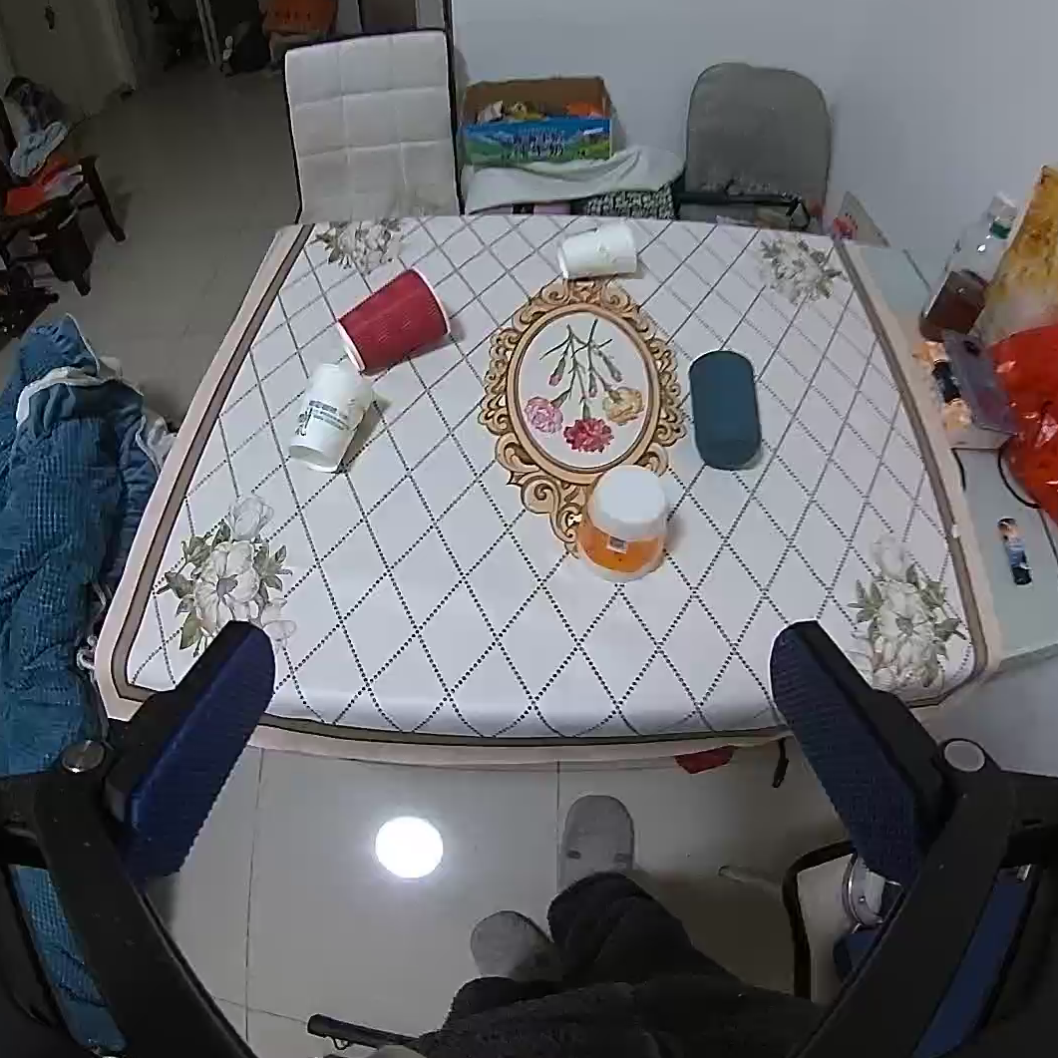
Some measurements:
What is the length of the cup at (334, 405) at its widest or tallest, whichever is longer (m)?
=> about 0.102 meters
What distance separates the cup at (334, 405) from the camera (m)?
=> about 0.559 meters
